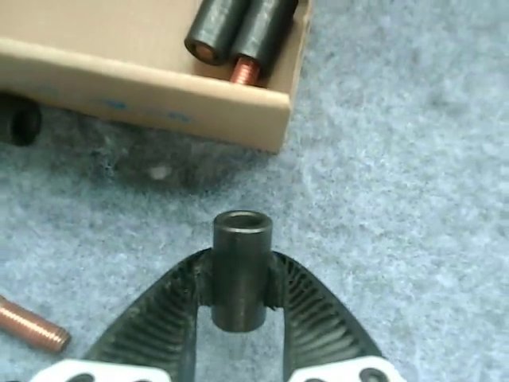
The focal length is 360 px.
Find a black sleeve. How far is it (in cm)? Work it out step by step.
Position in the image: (240, 274)
Endpoints: (237, 332), (244, 211)
Apparent size = sqrt((244 - 237)^2 + (332 - 211)^2) = 121 px
Actual size ≈ 3.8 cm
Distance from the camera = focal length * actual size / apparent size = 360 * 3.8 / 121 = 11.3 cm
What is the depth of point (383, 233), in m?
0.147
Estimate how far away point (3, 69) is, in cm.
11.4
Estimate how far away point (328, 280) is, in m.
0.144
